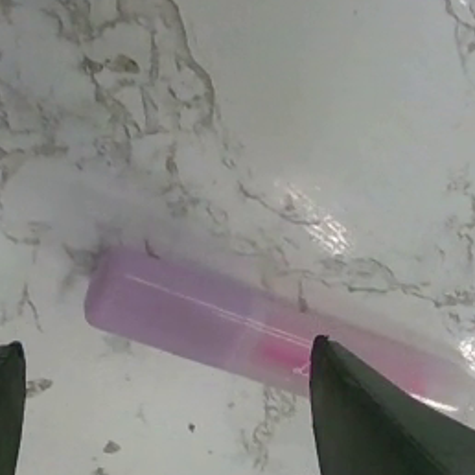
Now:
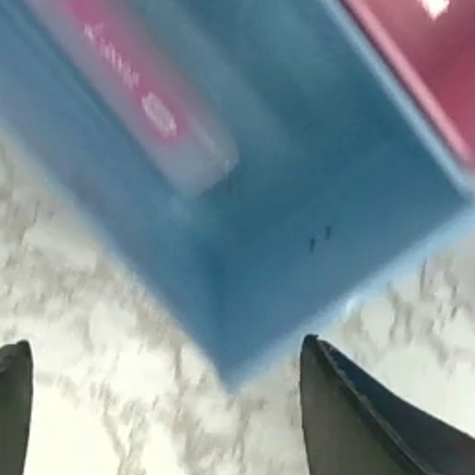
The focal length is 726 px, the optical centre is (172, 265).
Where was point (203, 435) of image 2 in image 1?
out of view
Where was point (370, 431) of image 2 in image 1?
on the gripper
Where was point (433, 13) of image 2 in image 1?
out of view
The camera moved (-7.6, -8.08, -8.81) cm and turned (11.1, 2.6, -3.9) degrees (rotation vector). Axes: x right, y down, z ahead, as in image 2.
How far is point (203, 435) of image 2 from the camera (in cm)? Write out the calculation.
In image 1: out of view, so can't triangulate
Depth by eye ≈ 26.7 cm
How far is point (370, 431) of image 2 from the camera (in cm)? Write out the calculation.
In image 1: it moves with the camera, so can't triangulate
Depth by eye ≈ 9.7 cm
